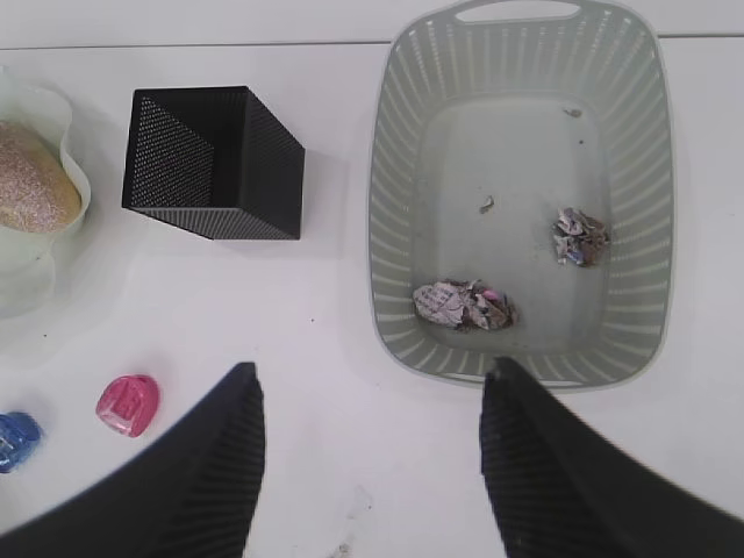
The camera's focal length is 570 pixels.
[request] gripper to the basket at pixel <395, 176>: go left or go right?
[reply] Right
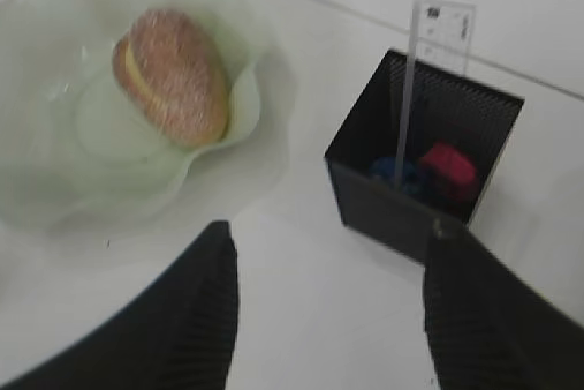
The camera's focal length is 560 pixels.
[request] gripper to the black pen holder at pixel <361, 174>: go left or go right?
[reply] Right
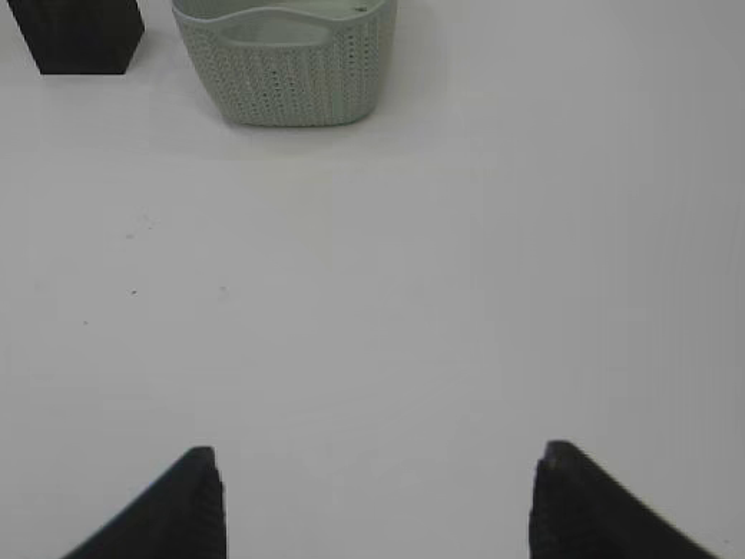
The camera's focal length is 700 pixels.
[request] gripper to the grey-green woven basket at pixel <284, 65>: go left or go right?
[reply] Left
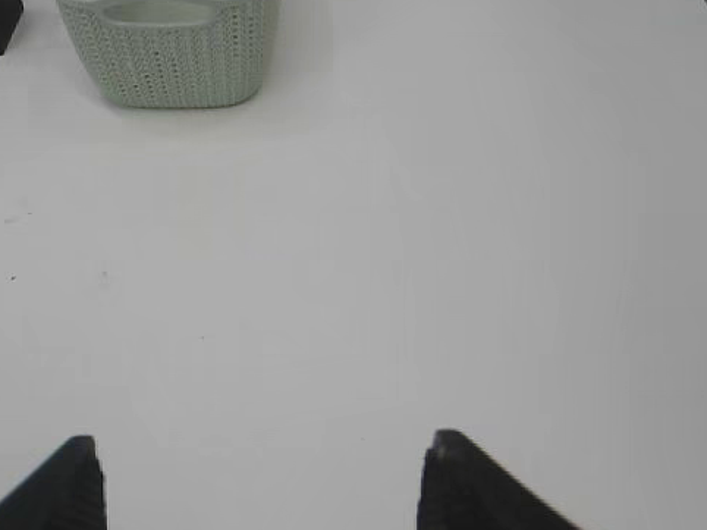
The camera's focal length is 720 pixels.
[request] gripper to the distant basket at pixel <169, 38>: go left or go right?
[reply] Left
